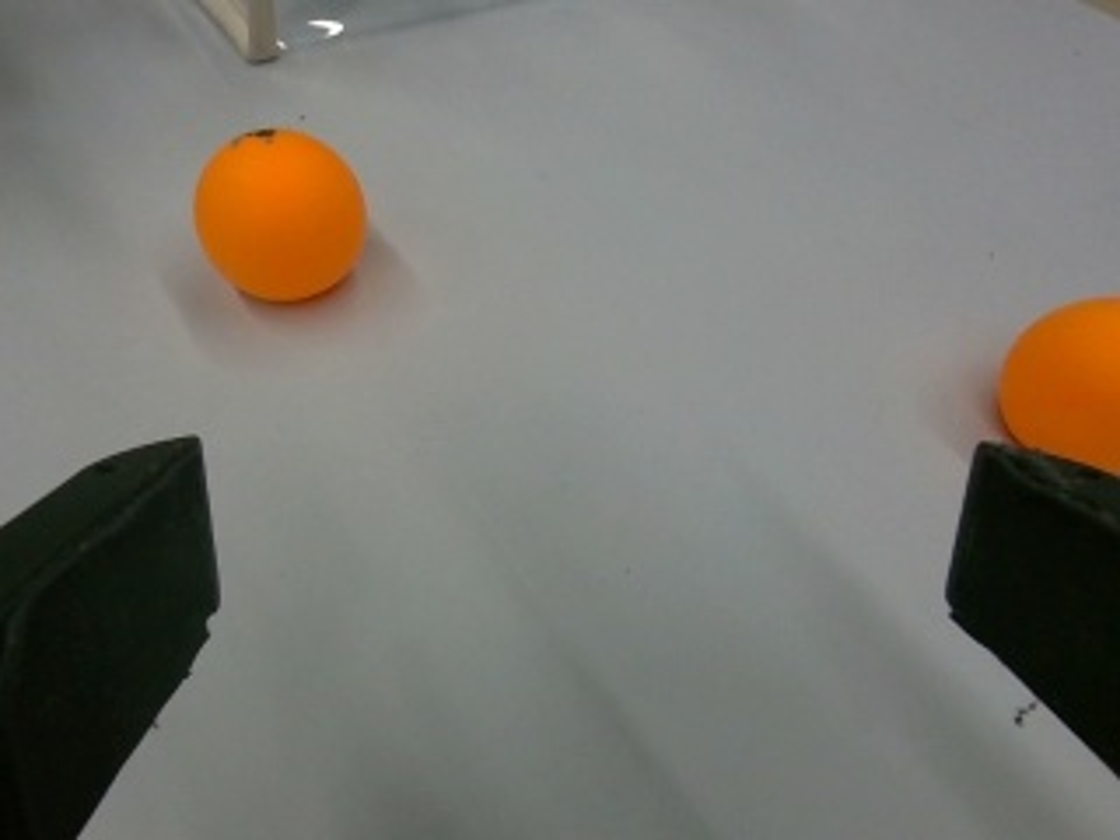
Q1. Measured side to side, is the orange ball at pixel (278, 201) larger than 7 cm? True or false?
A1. false

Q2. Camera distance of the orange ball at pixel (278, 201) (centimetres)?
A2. 16.6 cm

